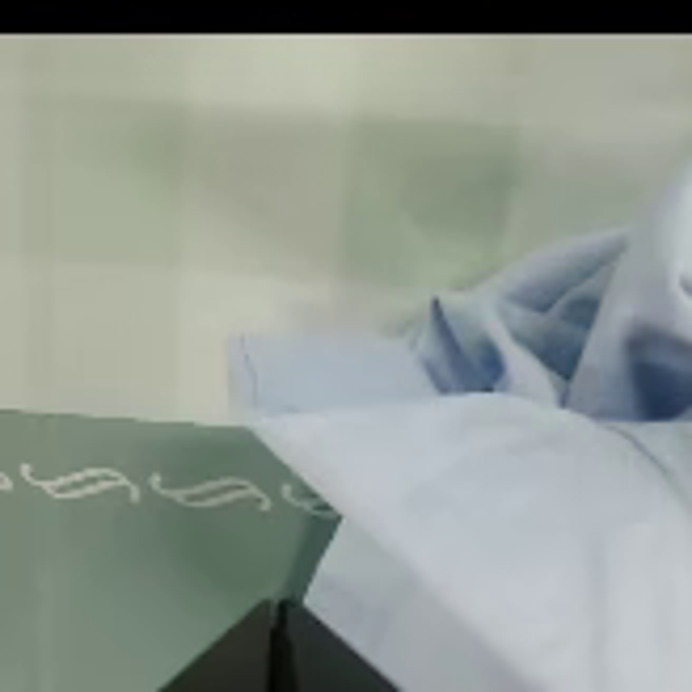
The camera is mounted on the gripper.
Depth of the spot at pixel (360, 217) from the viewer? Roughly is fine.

~0.26 metres

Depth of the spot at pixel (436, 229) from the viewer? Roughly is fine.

~0.26 metres

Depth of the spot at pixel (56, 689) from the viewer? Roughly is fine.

~0.29 metres

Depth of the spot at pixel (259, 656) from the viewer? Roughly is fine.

~0.16 metres

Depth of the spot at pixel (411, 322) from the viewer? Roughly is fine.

~0.26 metres

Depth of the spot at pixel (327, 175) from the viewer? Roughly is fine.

~0.25 metres

